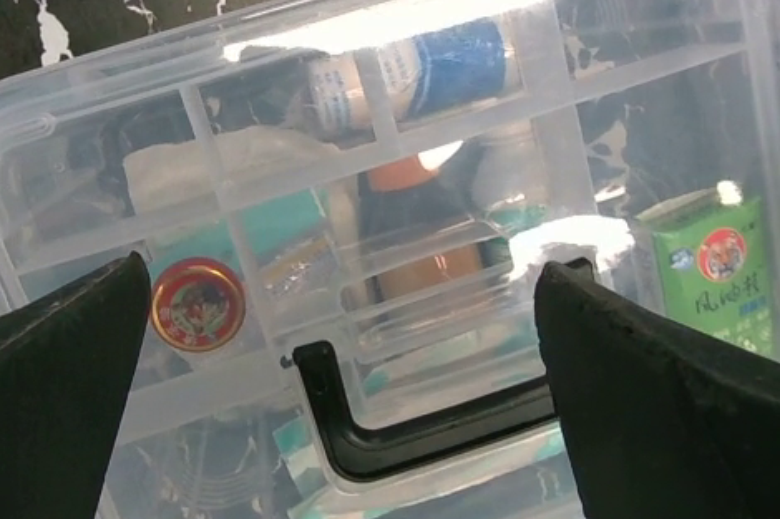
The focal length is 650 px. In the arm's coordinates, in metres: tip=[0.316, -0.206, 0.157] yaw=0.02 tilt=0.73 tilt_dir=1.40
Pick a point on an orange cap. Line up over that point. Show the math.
Orange cap: at (404, 173)
Spot straight below the gripper: (331, 261)
Offset right in the picture ≈ 0.017 m
Offset up in the picture ≈ 0.023 m
Picture right, in the arm's axes = (cos(yaw), sin(yaw)) = (cos(0.02), sin(0.02)) = (1.000, 0.020)
Picture up, in the arm's axes = (-sin(yaw), cos(yaw)) = (-0.020, 1.000)
Move = offset right × picture right + offset up × picture up = 0.017 × (1.000, 0.020) + 0.023 × (-0.020, 1.000) = (0.017, 0.023) m
New position = tip + move = (0.316, -0.206) + (0.017, 0.023) = (0.333, -0.183) m
Length of the move = √(0.017² + 0.023²) = 0.029 m
Already lined up (within 0.02 m)? 0.029 ≥ 0.02, so no
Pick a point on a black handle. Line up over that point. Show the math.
Black handle: at (364, 455)
Spot straight below the gripper: (331, 261)
Offset right in the picture ≈ 0.008 m
Offset up in the picture ≈ -0.050 m
Picture right, in the arm's axes = (cos(yaw), sin(yaw)) = (cos(0.02), sin(0.02)) = (1.000, 0.020)
Picture up, in the arm's axes = (-sin(yaw), cos(yaw)) = (-0.020, 1.000)
Move = offset right × picture right + offset up × picture up = 0.008 × (1.000, 0.020) + (-0.050) × (-0.020, 1.000) = (0.009, -0.050) m
New position = tip + move = (0.316, -0.206) + (0.009, -0.050) = (0.325, -0.256) m
Length of the move = √(0.009² + (-0.050)²) = 0.051 m
Already lined up (within 0.02 m)? 0.051 ≥ 0.02, so no
